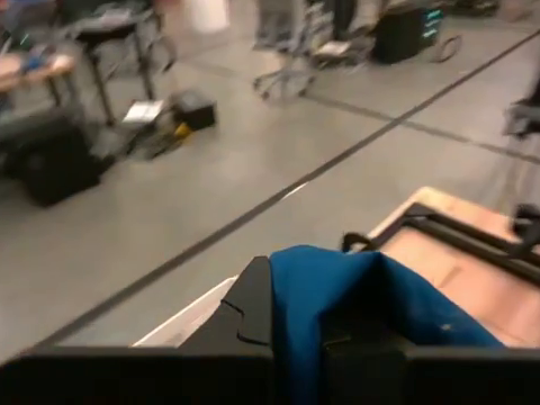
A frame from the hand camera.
lens-to-blue garment at column 326, row 304 distance: 7 cm.
sensor-to-spot at column 165, row 122 distance: 326 cm.
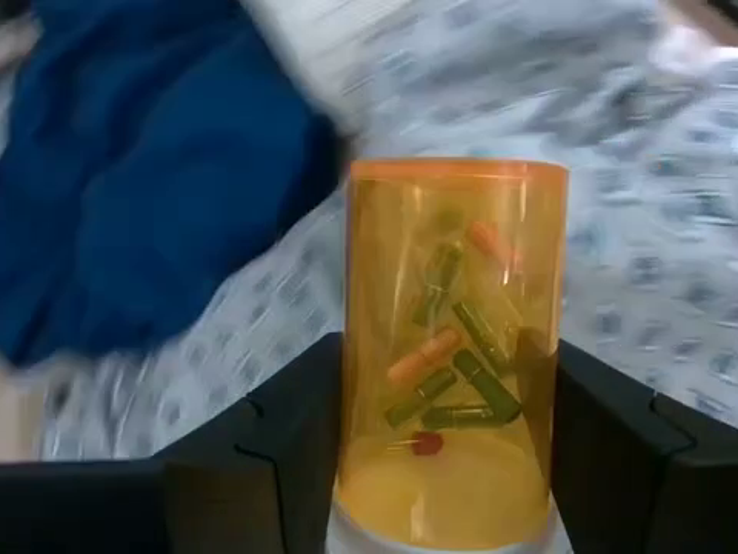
lens-to-spot at column 561, row 391 distance: 8 cm.
sensor-to-spot at column 216, row 57 distance: 40 cm.
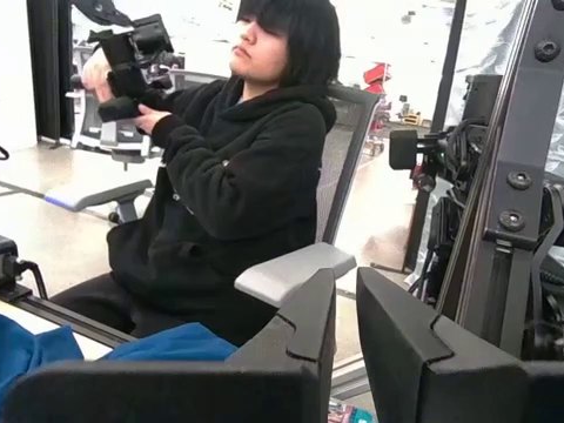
lens-to-spot at column 440, row 367 distance: 5 cm.
sensor-to-spot at column 154, row 350 distance: 29 cm.
